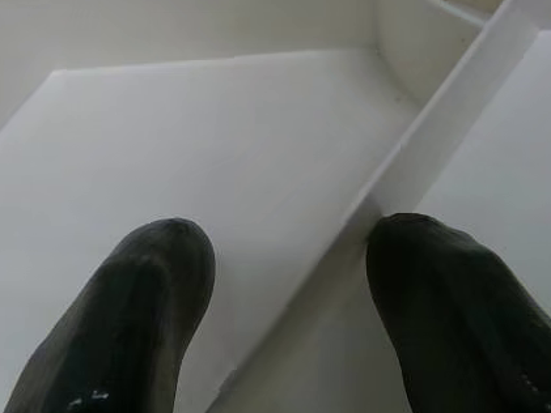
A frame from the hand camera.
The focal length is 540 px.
How far off is the spot at pixel (88, 152) from whoever took this picture? Give it in millimetres.
Close to 163 millimeters.

Find the distance between the spot at pixel (130, 370) and the camera. Give it in millimetres.
Around 60 millimeters.

The spot at pixel (310, 273) from the spot at pixel (261, 89), distance? Give it in millimetres.
Best guess: 72 millimeters.

Work out how far the spot at pixel (88, 152) is from the spot at pixel (287, 98). Give it in millimetres.
Looks like 65 millimeters.

What distance separates the spot at pixel (287, 98) from the camera? Give it in millimetres.
Maybe 145 millimeters.

